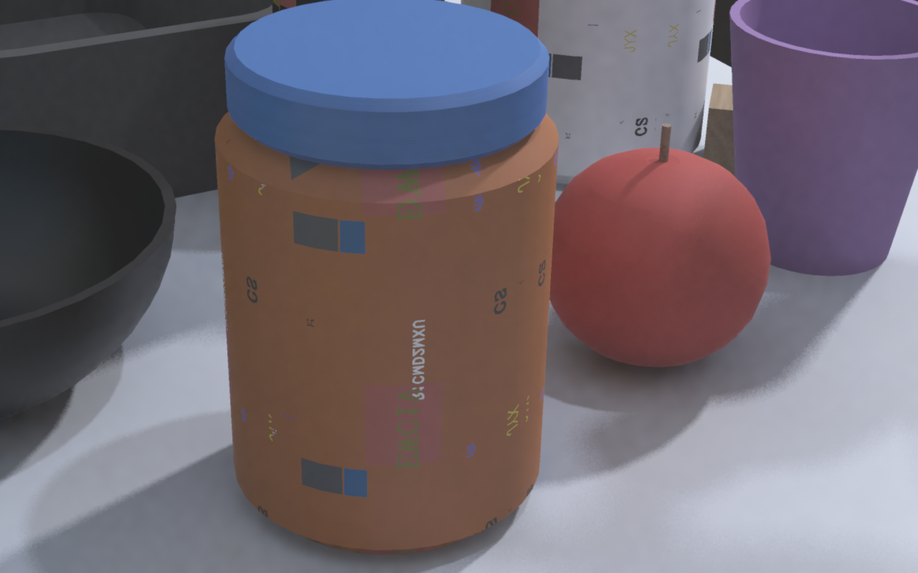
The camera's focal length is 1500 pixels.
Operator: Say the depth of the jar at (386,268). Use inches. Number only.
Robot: 11.9
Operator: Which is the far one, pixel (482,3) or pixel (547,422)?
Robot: pixel (482,3)
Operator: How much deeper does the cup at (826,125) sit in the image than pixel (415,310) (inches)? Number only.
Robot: 5.2
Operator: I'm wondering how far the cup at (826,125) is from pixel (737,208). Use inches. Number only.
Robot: 2.5
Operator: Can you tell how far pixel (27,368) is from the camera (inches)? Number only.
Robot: 13.8
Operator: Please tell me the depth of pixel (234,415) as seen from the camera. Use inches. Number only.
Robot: 13.7
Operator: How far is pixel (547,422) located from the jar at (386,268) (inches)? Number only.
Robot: 4.2
